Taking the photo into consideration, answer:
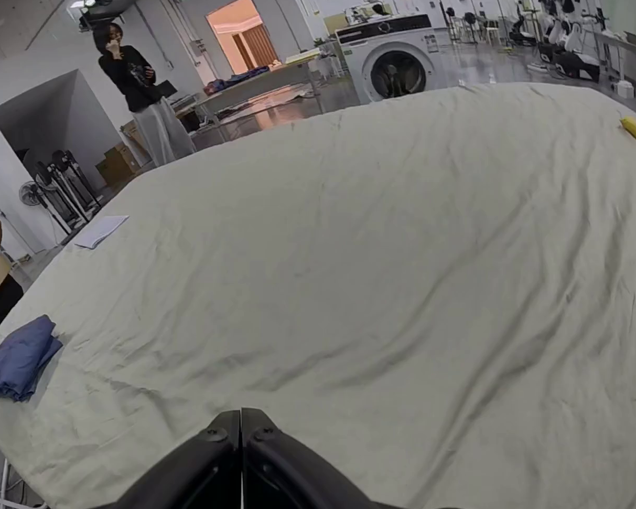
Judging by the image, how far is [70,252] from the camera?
28.49 inches

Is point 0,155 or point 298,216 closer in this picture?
point 298,216

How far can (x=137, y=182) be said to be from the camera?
1100mm

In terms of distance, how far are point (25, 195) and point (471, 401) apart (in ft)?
15.57

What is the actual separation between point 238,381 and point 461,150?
526mm

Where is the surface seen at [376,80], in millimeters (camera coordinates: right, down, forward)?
(424, -1104, 1715)

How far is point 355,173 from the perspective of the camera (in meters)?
0.54

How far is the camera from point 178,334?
13.51 inches

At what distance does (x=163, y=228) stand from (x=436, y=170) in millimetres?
570

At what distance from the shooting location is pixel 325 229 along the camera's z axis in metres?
0.43

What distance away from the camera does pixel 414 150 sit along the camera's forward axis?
54.8 cm

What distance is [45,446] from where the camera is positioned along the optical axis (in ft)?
0.72

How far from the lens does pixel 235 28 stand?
5532 mm

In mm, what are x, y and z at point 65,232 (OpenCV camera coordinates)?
(-3548, -420, 3185)

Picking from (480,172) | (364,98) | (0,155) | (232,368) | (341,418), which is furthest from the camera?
(0,155)

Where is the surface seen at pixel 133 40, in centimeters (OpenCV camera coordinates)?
(-345.7, -467.3, 437.3)

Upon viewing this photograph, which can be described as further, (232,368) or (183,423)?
(232,368)

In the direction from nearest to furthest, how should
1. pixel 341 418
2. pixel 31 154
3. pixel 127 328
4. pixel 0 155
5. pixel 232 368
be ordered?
1. pixel 341 418
2. pixel 232 368
3. pixel 127 328
4. pixel 0 155
5. pixel 31 154

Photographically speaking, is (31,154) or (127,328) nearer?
(127,328)

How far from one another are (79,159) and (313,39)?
5511 millimetres

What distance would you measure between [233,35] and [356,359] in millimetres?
7754

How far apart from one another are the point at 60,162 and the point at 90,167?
2.24 m

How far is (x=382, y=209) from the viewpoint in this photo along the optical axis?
43.1 cm
